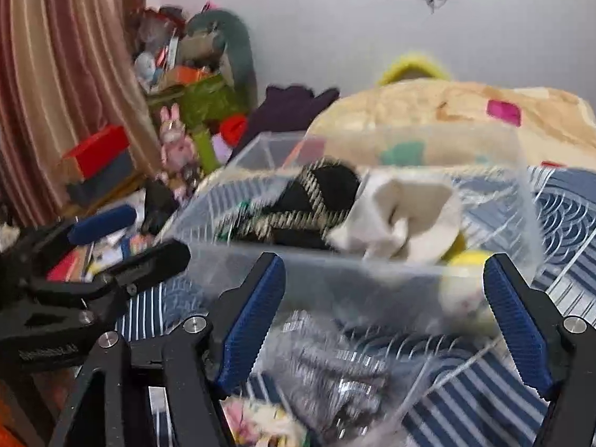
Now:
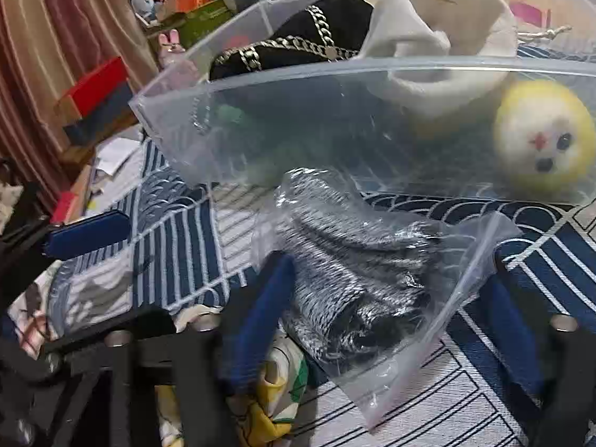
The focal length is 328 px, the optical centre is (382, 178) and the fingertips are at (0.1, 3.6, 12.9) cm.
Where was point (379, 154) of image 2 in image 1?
[357, 300]
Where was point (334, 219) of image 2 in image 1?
[322, 353]
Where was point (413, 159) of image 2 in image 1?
[382, 301]
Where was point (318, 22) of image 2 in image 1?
[314, 193]
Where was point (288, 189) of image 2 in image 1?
[288, 327]
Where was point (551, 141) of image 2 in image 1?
[474, 304]
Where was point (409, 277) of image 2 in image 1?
[375, 391]
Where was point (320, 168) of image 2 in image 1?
[312, 310]
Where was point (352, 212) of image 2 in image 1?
[334, 348]
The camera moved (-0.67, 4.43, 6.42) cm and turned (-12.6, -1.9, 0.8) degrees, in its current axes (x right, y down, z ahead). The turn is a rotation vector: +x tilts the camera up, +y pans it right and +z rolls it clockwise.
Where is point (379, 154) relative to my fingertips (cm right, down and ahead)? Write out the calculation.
Same point in image 1: (357, 300)
Lens distortion: too large to triangulate
Depth ≈ 13.7 cm
Right of the camera = (x − centre x) × depth ÷ focal length = (379 − 382) × 13.7 ÷ 328 = -0.1 cm
Down from the camera = (y − centre y) × depth ÷ focal length = (154 − 178) × 13.7 ÷ 328 = -1.0 cm
Offset = (right, down, depth) − fingertips = (-0.1, -1.0, 13.7) − (0.1, 3.6, 12.9) = (-0.2, -4.6, 0.8) cm
Between the fingers? no
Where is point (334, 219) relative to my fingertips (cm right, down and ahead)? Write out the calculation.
Same point in image 1: (322, 353)
Lens distortion: too large to triangulate
Depth ≈ 11.4 cm
Right of the camera = (x − centre x) × depth ÷ focal length = (334 − 382) × 11.4 ÷ 328 = -1.7 cm
Down from the camera = (y − centre y) × depth ÷ focal length = (219 − 178) × 11.4 ÷ 328 = 1.4 cm
Offset = (right, down, depth) − fingertips = (-1.7, 1.4, 11.4) − (0.1, 3.6, 12.9) = (-1.8, -2.2, -1.5) cm
Between the fingers? no
